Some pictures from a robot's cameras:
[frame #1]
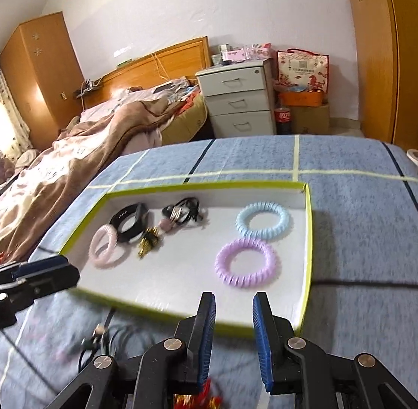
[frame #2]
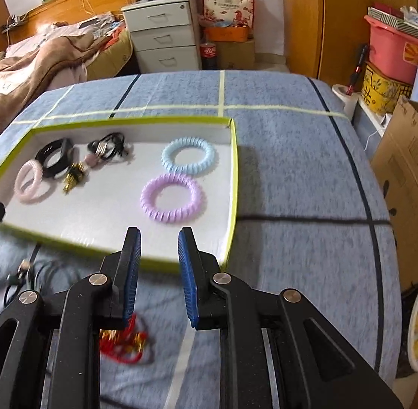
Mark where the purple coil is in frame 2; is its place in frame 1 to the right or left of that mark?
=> right
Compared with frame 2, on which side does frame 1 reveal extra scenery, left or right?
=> left
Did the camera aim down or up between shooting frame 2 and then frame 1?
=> up
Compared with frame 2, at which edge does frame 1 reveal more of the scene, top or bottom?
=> top
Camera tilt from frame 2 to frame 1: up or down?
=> up
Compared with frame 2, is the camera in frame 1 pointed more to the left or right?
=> left
